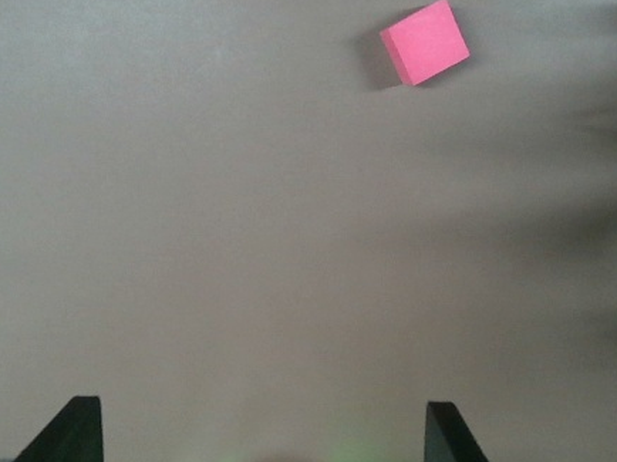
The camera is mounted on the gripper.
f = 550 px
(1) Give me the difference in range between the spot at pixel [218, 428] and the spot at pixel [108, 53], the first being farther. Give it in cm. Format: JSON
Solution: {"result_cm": 13.0}
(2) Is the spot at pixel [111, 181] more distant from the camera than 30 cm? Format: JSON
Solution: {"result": true}
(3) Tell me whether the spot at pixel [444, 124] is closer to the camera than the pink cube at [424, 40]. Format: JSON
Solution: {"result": false}
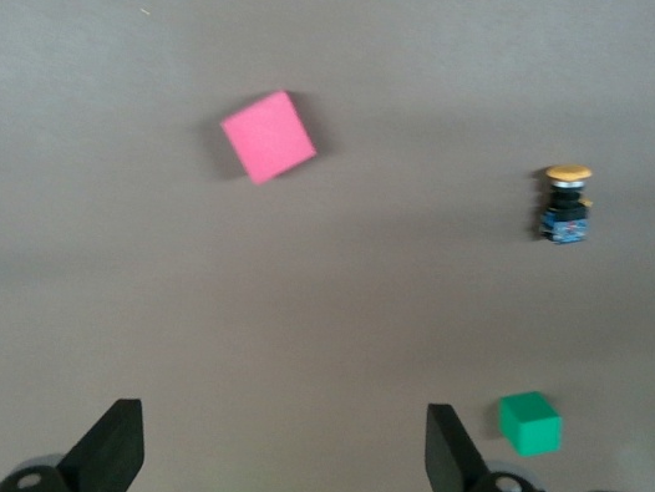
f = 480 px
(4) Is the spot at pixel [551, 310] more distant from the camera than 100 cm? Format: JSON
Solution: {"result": false}
